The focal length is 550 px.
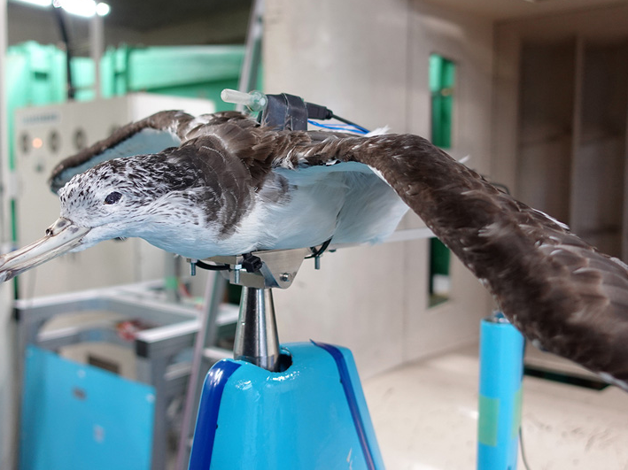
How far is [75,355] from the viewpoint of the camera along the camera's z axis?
2.57 m

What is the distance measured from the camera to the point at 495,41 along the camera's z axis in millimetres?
2145

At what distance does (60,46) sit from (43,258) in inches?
199

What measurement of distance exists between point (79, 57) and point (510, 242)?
5017 mm

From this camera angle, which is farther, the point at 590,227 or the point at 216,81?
the point at 216,81

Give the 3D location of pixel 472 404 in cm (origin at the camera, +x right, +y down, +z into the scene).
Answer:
(44, 47, 156)

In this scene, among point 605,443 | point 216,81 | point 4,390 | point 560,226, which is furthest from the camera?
point 216,81

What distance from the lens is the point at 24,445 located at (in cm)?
182

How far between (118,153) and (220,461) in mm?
451

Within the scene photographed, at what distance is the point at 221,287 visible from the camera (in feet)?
5.11

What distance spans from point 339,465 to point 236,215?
293 millimetres

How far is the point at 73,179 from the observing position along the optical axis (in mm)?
467

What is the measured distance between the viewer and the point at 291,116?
62cm

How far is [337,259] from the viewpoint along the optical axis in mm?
1529

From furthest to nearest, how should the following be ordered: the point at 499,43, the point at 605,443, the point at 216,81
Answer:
the point at 216,81
the point at 499,43
the point at 605,443

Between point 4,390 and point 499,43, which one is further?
point 499,43

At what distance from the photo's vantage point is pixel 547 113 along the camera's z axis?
237 cm

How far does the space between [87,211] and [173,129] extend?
244 millimetres

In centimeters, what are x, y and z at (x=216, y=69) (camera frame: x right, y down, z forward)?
(-76, -129, 420)

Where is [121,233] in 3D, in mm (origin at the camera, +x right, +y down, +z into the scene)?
(-169, -2, 476)

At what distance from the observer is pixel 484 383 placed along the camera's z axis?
80 centimetres

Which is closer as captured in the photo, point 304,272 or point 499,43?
point 304,272

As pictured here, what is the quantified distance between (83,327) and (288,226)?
73.5 inches
